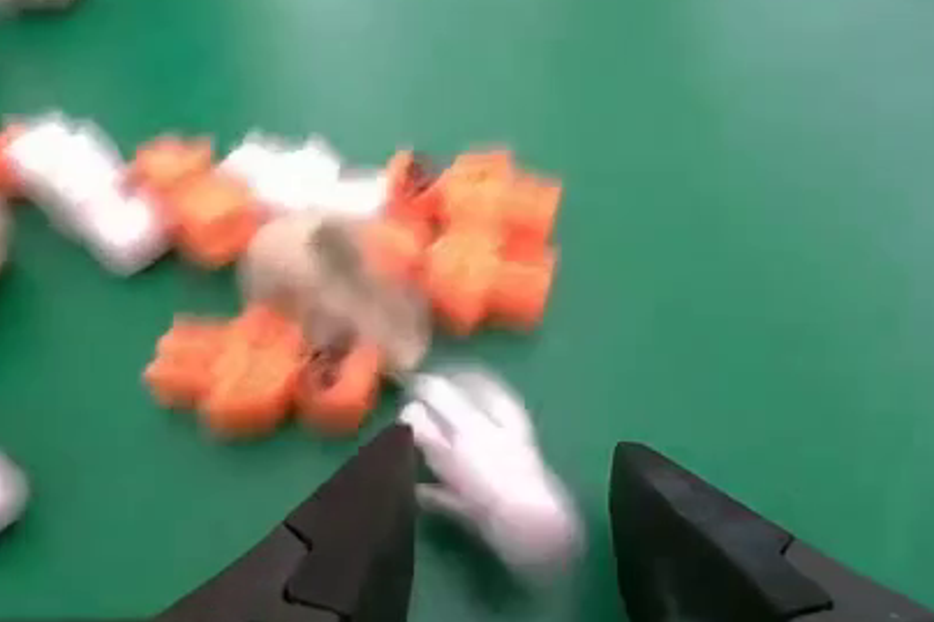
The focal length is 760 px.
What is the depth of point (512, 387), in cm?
12.6
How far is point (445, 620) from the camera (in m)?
0.104
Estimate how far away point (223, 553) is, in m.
0.106
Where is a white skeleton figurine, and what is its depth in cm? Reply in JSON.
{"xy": [502, 493], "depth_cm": 10.4}
